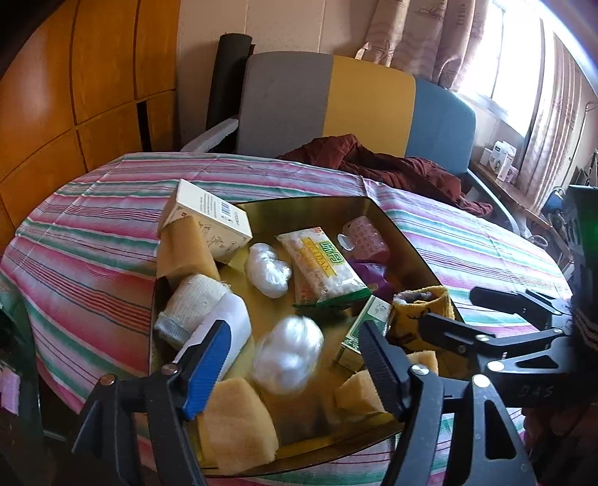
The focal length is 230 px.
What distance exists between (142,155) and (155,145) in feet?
1.887

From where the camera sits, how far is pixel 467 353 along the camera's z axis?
8.9cm

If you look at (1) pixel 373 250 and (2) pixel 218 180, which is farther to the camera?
(2) pixel 218 180

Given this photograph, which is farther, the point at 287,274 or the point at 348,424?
the point at 287,274

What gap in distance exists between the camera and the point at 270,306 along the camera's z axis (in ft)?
0.779

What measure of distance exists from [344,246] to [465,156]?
105.4cm

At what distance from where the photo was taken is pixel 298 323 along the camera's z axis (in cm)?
17.3

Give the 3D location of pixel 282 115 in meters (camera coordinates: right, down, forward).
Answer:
(-0.048, -0.616, 0.837)

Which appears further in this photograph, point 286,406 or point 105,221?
point 105,221

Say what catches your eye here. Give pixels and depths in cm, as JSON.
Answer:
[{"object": "cream box", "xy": [209, 221], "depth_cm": 21.9}, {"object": "yellow knitted hat", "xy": [419, 310], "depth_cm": 17.2}, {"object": "three-colour seat", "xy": [366, 97], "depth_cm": 74.8}, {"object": "dark gold tray", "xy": [407, 245], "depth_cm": 25.2}]

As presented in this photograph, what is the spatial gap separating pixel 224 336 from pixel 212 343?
0.57 inches

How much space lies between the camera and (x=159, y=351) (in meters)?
0.149

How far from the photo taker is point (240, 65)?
0.764 metres

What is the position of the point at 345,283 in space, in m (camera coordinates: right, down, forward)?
(0.051, 0.022, 0.220)

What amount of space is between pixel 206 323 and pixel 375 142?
0.980 metres

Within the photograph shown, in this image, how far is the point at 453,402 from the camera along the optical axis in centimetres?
6.0

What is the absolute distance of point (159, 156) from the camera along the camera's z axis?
509 millimetres

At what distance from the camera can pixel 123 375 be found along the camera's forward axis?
0.522ft
